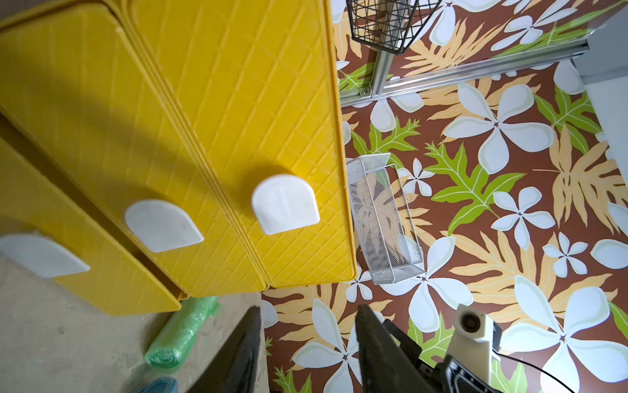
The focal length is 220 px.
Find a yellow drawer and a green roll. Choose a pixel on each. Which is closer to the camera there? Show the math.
Yellow drawer: at (118, 285), depth ~ 16.3 cm
Green roll: at (173, 343), depth ~ 22.9 cm
Comparison: 16.3 < 22.9
Closer: yellow drawer
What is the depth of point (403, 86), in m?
0.638
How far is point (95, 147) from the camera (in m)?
0.099
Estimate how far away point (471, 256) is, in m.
0.562
